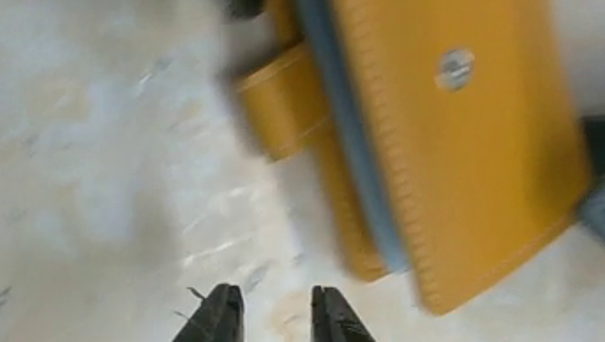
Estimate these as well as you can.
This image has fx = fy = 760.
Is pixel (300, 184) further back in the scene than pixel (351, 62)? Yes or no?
yes

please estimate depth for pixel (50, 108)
16.6 centimetres

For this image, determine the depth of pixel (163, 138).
17.8 centimetres

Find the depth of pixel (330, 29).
16.7 centimetres

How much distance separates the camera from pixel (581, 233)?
24.1 centimetres

